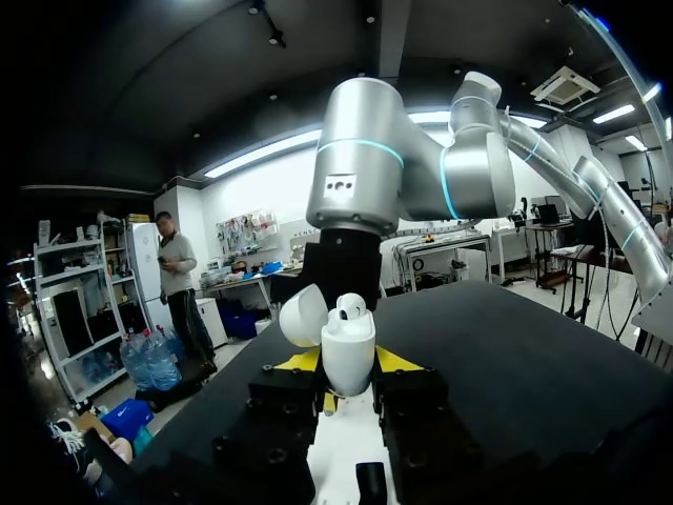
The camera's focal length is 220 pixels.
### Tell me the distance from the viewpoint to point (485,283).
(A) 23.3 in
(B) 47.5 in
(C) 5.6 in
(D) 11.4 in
A

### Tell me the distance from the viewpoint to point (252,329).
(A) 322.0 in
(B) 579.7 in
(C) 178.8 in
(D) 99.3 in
D

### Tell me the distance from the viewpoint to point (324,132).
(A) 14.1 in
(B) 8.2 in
B

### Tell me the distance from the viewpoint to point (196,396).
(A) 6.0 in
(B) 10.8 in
B

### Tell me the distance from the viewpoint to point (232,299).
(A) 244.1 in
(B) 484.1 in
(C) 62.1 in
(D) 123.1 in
D

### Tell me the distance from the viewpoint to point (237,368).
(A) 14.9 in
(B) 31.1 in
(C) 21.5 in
A

